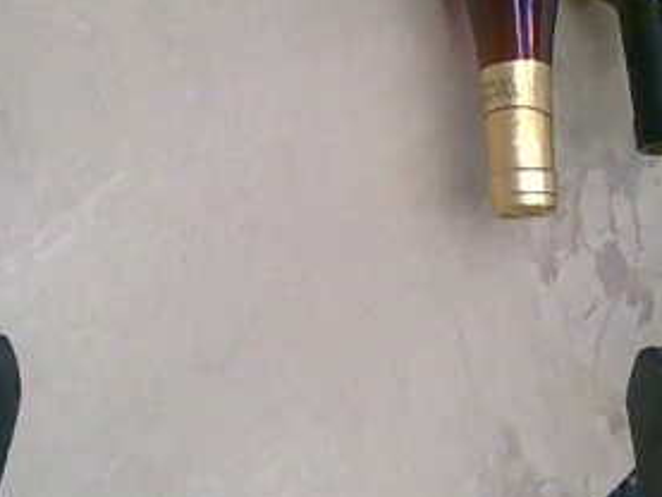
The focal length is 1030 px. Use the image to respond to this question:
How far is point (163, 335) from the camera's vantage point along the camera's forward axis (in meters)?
0.360

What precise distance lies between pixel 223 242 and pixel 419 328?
9.6 cm

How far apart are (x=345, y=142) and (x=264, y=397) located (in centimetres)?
11.1

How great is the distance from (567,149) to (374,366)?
167mm

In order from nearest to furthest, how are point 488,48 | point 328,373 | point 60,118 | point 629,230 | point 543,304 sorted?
point 60,118
point 328,373
point 488,48
point 543,304
point 629,230

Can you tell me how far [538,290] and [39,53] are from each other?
247mm

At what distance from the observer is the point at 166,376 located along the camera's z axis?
35.8cm

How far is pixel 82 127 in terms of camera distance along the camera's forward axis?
35.5cm

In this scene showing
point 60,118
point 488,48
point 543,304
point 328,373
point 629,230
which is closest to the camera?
point 60,118

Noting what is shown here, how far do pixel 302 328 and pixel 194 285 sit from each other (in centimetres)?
4.8

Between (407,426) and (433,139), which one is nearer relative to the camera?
(407,426)

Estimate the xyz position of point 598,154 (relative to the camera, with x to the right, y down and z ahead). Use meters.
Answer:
(0.137, -0.048, 0.520)

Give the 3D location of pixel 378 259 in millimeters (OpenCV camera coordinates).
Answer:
(20, 4, 423)

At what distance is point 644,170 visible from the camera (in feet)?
1.769

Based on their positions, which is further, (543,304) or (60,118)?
(543,304)

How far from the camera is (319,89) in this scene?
1.377 ft

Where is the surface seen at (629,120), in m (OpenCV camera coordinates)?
(0.159, -0.068, 0.539)

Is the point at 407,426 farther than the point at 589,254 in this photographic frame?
No

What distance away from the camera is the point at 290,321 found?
1.287 feet

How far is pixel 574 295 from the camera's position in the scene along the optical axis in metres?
0.489

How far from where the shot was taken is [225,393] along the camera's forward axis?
0.370 metres

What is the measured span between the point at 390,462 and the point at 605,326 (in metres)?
0.150

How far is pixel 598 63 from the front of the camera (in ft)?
1.751
